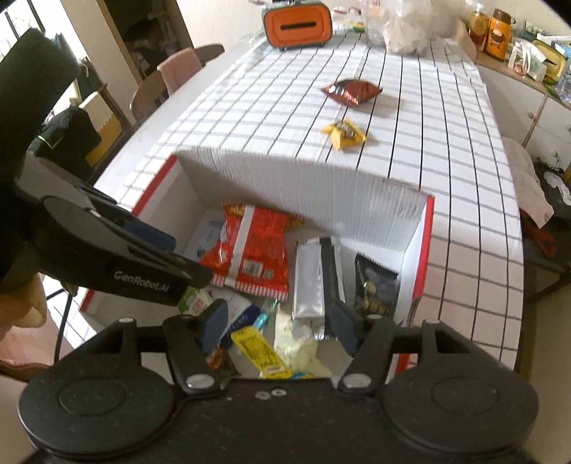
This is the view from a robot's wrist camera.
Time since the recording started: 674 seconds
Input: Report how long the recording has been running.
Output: 674 seconds
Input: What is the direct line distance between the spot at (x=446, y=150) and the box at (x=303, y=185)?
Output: about 279mm
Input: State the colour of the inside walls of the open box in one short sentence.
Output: The inside walls of the box are white.
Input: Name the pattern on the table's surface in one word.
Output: Grid
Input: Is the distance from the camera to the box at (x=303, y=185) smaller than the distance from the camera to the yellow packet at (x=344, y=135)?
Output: yes
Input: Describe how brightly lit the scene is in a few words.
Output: Brightly lit
